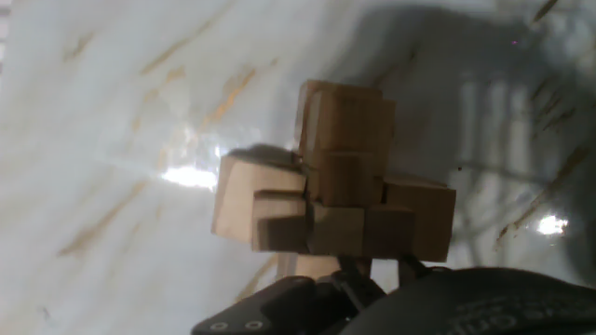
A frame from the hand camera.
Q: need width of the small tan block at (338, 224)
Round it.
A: roughly 0.03 m
